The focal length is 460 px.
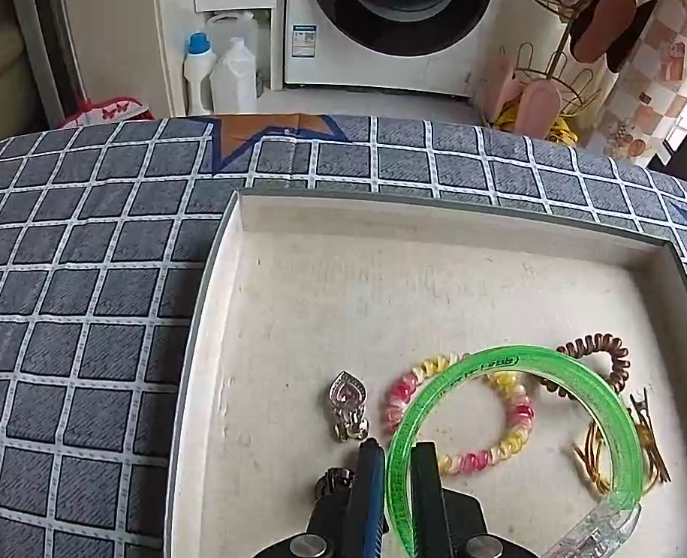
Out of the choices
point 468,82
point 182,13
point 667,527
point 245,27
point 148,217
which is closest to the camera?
point 667,527

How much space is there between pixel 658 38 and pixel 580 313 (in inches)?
33.24

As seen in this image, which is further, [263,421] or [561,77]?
[561,77]

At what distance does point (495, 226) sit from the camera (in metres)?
0.270

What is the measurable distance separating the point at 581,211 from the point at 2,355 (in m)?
0.413

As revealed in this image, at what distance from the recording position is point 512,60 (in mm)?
1151

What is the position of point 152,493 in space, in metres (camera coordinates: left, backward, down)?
(0.093, -0.188, 0.097)

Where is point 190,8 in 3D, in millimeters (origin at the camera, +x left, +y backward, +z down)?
(444, -1093, -765)

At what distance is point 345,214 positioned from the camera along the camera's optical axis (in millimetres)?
270

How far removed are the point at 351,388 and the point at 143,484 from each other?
0.370ft

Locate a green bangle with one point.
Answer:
[514, 380]

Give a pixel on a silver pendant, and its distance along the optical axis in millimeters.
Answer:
[347, 403], 211 millimeters

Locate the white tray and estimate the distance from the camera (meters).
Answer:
(394, 283), 0.263 meters

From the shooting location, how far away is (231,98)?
46.13 inches

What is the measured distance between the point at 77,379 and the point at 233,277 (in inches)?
4.18

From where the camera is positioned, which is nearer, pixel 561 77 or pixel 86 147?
pixel 86 147

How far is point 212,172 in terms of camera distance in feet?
1.035

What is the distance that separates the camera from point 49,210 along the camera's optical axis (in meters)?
0.294

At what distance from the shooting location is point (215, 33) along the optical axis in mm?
1157

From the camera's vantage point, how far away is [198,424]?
199mm
